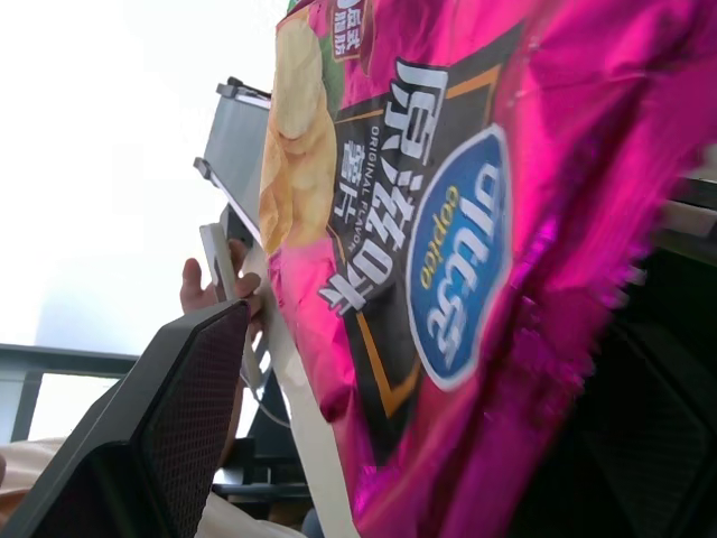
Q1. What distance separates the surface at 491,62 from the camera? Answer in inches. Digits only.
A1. 3.0

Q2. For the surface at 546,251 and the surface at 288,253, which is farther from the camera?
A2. surface at 288,253

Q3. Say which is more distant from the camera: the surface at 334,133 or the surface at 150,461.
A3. surface at 334,133

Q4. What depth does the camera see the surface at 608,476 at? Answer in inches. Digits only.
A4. 2.8

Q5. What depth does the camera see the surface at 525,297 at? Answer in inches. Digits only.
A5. 2.6

